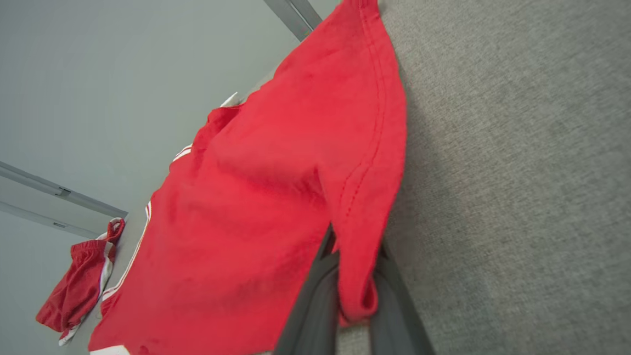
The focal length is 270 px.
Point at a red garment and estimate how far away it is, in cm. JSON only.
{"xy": [74, 297], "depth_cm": 39.0}
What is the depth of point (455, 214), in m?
0.123
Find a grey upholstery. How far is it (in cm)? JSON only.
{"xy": [540, 236], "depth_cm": 10.2}
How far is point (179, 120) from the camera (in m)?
0.743
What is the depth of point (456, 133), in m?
0.138
